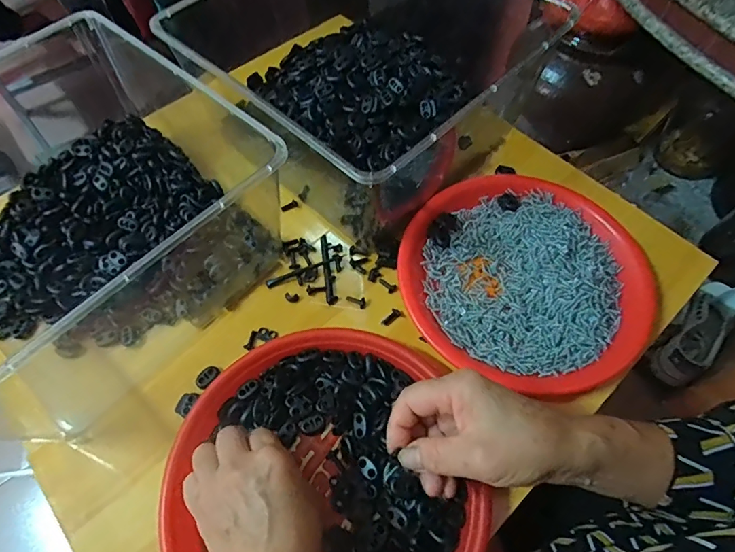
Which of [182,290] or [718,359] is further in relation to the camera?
[718,359]

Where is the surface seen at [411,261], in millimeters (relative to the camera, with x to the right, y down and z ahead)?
(42, -14, 434)

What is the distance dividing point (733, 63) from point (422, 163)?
0.403 meters

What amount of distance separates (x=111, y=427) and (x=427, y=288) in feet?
0.986

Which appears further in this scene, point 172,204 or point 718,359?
point 718,359

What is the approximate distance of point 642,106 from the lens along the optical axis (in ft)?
3.276

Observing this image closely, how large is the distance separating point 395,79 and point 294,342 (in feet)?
0.996

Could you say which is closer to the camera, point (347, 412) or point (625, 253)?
point (347, 412)

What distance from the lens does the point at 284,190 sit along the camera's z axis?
49.1 centimetres

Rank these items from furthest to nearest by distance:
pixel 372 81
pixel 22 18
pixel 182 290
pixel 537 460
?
pixel 22 18, pixel 372 81, pixel 182 290, pixel 537 460

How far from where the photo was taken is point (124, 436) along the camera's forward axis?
37.4 cm

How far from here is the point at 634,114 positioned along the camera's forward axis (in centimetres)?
103.8

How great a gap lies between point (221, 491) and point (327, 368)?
13.1 cm

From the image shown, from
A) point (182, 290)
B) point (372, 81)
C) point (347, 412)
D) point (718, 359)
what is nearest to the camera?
point (347, 412)

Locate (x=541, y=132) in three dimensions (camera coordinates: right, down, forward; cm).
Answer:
(41.5, -34.2, 106.8)

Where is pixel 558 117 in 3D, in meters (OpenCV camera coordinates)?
(0.427, -0.354, 1.002)

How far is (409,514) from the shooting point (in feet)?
1.073

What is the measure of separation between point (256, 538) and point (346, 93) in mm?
413

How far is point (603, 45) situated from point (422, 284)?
0.781 meters

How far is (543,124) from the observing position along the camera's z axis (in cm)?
104.2

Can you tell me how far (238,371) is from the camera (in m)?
0.389

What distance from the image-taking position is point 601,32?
0.883 m

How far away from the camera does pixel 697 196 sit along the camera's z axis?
1121 mm
